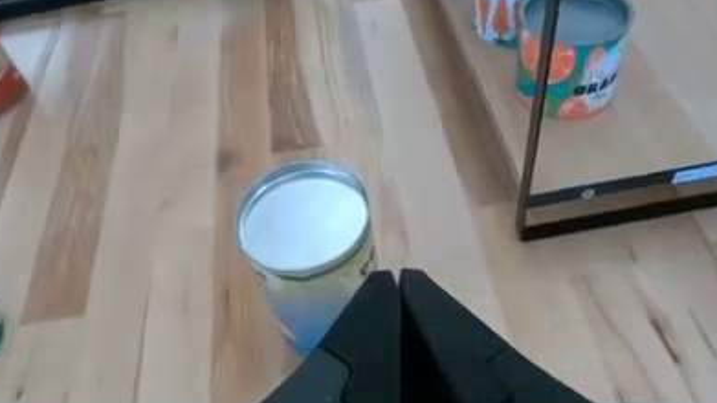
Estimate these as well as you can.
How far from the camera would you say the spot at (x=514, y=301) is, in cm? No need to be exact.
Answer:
About 36 centimetres from the camera.
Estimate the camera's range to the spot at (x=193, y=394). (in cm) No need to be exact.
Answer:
It's roughly 34 centimetres from the lens.
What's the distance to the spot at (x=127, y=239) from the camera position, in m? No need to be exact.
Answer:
Depth: 0.42 metres.
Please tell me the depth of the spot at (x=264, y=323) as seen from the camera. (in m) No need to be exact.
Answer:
Looks like 0.37 metres.
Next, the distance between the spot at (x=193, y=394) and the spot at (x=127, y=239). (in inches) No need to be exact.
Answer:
Best guess: 5 inches.
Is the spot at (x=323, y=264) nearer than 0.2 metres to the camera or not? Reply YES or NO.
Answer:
NO
